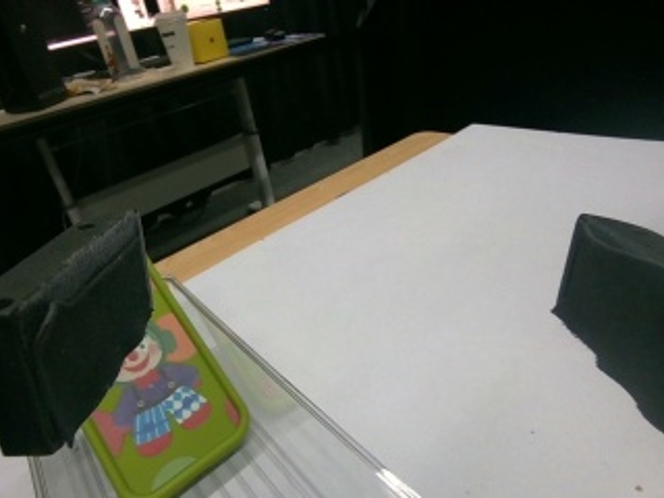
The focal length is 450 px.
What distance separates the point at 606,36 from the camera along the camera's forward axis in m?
0.846

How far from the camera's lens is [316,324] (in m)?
0.339

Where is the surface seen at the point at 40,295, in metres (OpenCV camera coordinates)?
(-0.041, 0.007, 0.062)

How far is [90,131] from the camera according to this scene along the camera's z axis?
5.087 ft

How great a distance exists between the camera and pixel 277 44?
1.395 meters

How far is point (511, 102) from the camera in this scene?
43.63 inches

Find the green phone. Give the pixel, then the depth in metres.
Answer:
[162,399], 0.244 metres

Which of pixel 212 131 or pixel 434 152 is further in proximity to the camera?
pixel 212 131

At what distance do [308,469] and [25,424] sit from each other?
201 mm

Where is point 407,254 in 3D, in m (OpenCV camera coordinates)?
(0.067, 0.005, 0.406)

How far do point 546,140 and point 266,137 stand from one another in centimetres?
201.2

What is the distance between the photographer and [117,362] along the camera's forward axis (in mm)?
79

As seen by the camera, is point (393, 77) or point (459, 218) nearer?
point (459, 218)

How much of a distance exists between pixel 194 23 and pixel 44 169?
679 mm

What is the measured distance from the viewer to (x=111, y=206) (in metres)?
1.638

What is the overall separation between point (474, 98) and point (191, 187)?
1150mm

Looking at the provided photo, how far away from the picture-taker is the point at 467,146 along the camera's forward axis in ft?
2.011
